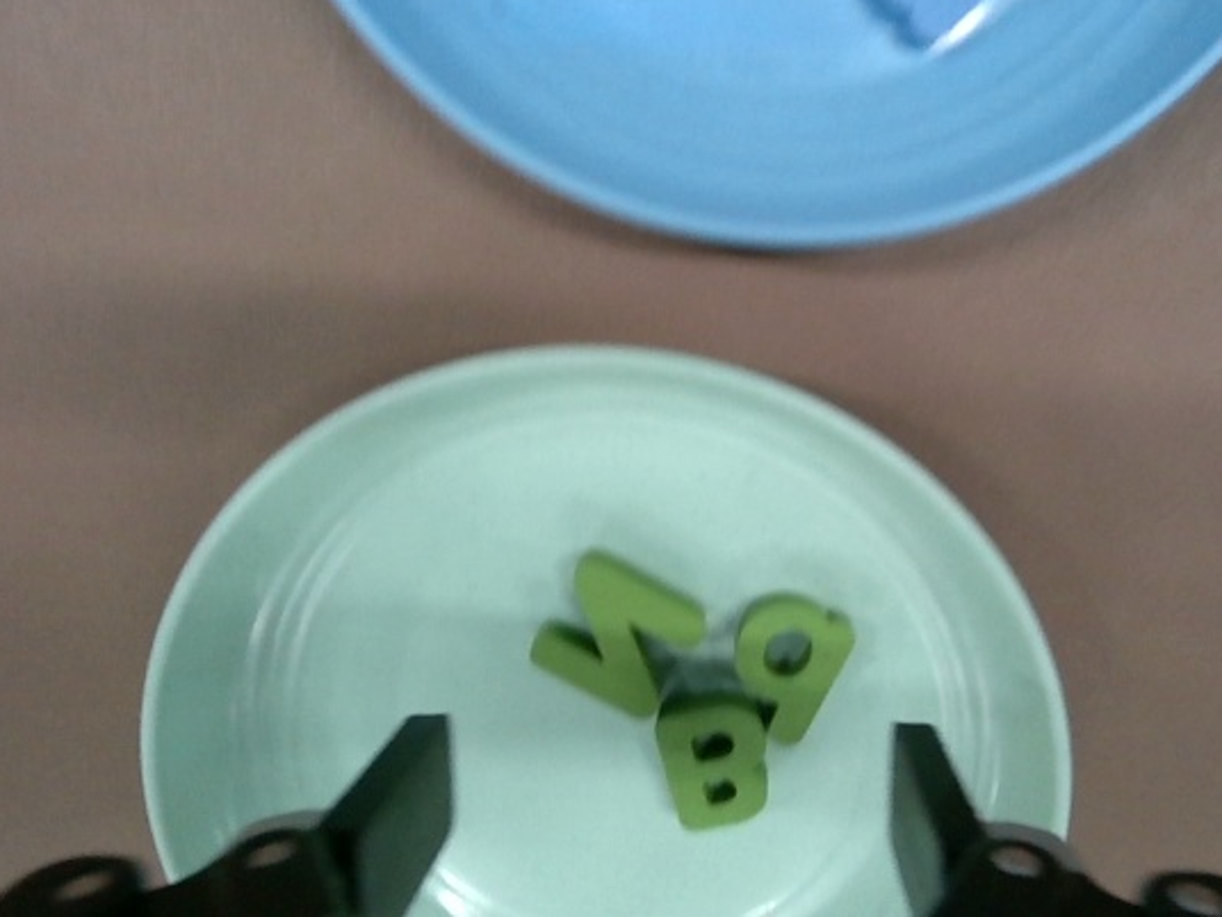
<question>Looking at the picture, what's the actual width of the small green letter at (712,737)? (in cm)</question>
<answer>2.1</answer>
